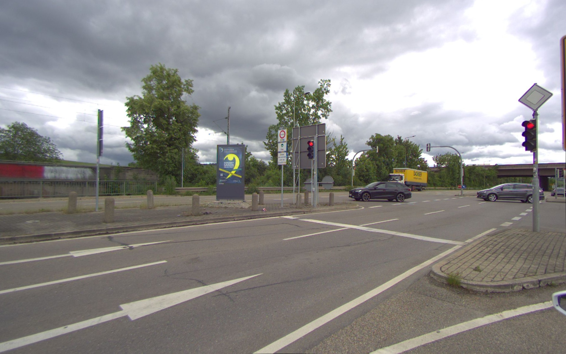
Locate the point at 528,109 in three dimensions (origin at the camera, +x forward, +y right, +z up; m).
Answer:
(8.98, 7.51, 2.07)

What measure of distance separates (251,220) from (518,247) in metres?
7.15

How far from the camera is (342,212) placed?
12761 millimetres

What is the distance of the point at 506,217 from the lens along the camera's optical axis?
12.5m

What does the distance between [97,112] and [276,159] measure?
7.67 meters

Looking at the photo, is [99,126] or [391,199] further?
[391,199]

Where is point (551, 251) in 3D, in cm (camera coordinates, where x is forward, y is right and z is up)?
(571, 525, -137)

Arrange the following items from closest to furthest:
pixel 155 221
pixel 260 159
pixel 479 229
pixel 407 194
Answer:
pixel 155 221, pixel 479 229, pixel 407 194, pixel 260 159

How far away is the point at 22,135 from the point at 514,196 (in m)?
57.8

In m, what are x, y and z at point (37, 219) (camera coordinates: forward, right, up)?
(8.29, -7.07, -1.11)

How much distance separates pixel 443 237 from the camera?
7653mm

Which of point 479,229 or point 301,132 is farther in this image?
point 301,132

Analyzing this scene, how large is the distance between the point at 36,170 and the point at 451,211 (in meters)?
29.0

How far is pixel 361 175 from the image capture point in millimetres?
51372

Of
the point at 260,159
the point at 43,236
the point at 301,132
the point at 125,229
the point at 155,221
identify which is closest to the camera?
the point at 43,236

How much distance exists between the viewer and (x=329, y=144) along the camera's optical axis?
150 ft

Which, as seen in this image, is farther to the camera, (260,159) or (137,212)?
(260,159)

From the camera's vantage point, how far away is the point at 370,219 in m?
10.6

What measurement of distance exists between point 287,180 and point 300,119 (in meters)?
8.06

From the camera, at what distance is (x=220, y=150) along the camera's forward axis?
47.1 ft

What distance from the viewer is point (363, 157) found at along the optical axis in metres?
51.3

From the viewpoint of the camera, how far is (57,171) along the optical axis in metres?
23.6

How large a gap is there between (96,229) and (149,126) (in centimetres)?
1858
